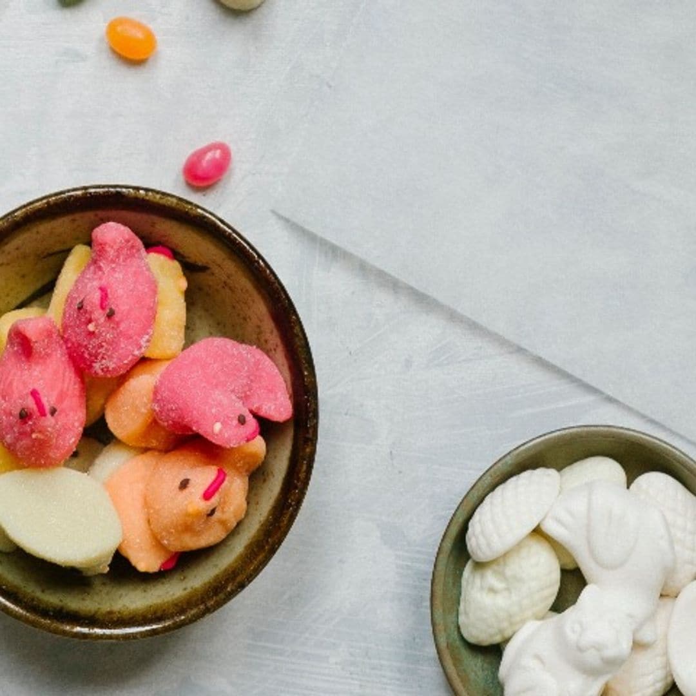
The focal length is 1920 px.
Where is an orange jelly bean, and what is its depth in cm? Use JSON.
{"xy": [131, 38], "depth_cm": 63.9}
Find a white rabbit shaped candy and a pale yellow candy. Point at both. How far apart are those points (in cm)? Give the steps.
White rabbit shaped candy: at (616, 548), depth: about 59.6 cm
Pale yellow candy: at (508, 591), depth: about 61.0 cm
Gap in the image plane: about 3.6 cm
Depth gap = 61.0 - 59.6 = 1.4 cm
Total distance = sqrt(gap in the image plane^2 + depth gap^2) = sqrt(3.6^2 + 1.4^2) = 3.9 cm
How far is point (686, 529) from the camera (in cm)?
61.1
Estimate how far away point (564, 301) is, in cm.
65.8
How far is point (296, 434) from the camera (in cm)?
59.9
